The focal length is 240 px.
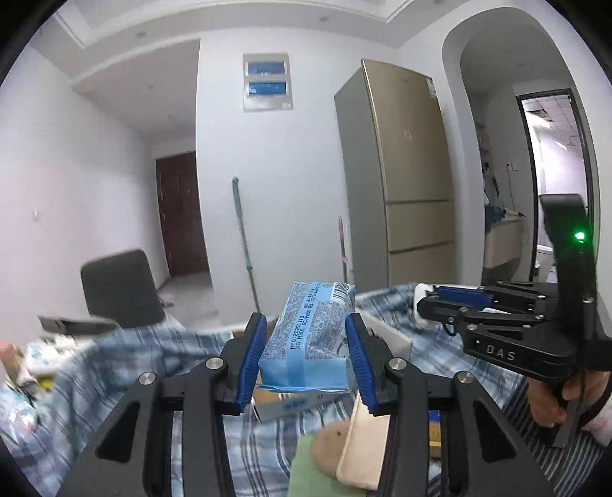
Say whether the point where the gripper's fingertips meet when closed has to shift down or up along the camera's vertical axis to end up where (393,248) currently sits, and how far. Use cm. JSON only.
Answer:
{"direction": "up", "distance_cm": 8.5}

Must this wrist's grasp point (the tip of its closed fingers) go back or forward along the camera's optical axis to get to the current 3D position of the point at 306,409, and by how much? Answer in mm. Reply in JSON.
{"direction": "forward", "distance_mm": 117}

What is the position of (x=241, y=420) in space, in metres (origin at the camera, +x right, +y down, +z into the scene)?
(-0.080, 0.203, 0.235)

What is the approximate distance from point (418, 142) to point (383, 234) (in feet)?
1.826

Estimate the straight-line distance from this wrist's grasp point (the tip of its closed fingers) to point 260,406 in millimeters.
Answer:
169

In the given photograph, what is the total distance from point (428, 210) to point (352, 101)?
2.532 ft

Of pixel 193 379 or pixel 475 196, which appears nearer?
pixel 193 379

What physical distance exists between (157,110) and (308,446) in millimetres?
3373

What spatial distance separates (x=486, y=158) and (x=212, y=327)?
3.411 m

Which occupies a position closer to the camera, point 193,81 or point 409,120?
point 409,120

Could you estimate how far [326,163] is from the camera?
1463 millimetres

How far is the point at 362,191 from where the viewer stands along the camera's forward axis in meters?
1.304

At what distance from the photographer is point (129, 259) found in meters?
0.804

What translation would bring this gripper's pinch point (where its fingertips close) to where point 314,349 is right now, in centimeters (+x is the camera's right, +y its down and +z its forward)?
(0.4, 0.6, -3.2)

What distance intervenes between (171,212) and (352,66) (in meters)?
3.583

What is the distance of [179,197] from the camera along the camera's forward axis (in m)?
3.574

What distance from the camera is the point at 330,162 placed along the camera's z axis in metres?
1.470

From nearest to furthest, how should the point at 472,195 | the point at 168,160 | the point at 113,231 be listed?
the point at 472,195, the point at 113,231, the point at 168,160

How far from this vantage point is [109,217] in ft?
6.206

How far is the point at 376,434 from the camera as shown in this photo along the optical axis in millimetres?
182

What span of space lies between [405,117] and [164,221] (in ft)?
13.047

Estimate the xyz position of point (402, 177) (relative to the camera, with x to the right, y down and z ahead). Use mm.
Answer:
(490, -406, 1069)

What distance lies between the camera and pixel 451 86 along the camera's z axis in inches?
44.04

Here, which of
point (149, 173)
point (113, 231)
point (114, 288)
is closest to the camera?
point (114, 288)

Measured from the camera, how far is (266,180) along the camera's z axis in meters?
1.391

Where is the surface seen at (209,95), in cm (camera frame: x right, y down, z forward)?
(-63.3, -106.6, 117.4)

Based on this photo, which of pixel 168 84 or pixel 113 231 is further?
pixel 113 231
